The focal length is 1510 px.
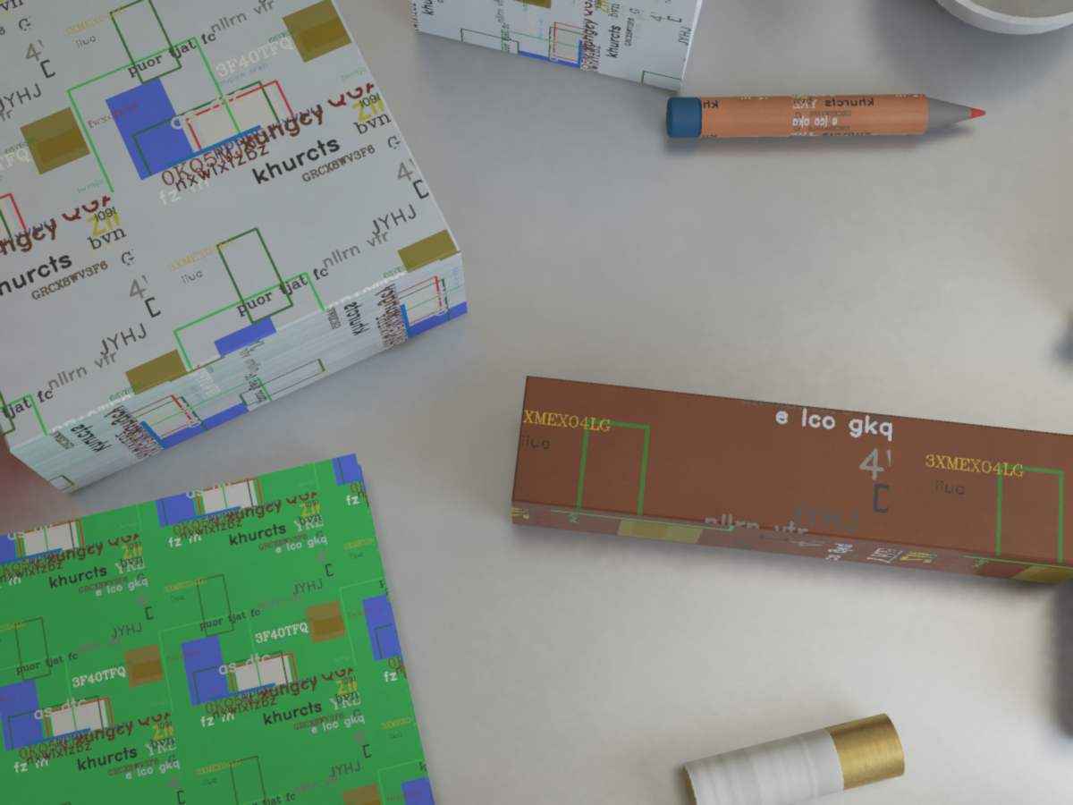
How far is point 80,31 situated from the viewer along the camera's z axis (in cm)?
51.7

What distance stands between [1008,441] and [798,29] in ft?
0.617

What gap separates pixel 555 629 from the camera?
52.3 centimetres

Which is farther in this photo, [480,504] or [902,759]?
[480,504]

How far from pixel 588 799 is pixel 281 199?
0.739 ft

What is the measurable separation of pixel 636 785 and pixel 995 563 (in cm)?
14.2

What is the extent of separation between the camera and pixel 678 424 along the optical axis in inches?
19.85

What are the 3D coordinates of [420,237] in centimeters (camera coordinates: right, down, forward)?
(-3.8, -5.4, 49.7)

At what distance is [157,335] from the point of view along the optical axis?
1.596 ft

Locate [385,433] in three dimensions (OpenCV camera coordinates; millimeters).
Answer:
(-54, 11, 542)

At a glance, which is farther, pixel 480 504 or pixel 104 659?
pixel 480 504

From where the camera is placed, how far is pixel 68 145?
505 millimetres

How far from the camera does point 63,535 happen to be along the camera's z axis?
51.3 centimetres

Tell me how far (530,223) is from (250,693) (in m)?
0.199

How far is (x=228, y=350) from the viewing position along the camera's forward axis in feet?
1.592

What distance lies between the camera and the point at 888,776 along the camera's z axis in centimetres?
49.5
